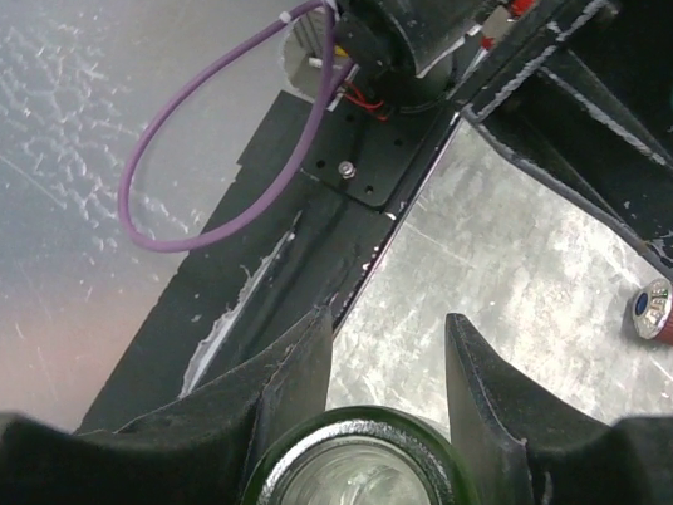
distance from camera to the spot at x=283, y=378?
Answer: 9.7 cm
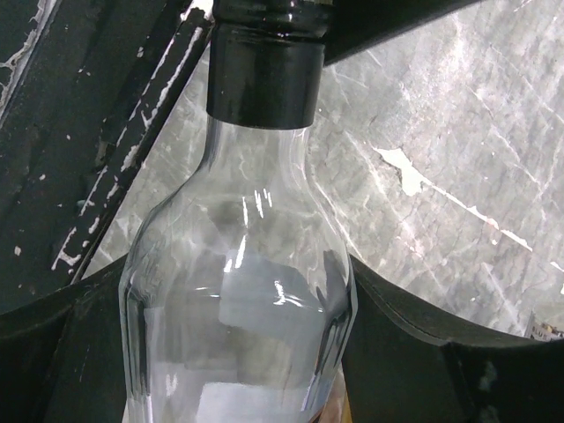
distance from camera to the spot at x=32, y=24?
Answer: 16.2 cm
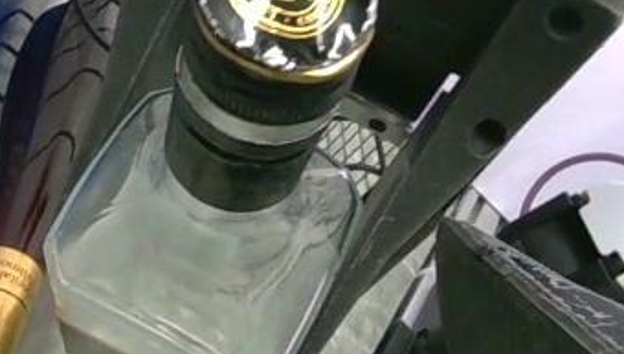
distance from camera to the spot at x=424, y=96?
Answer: 23.5 cm
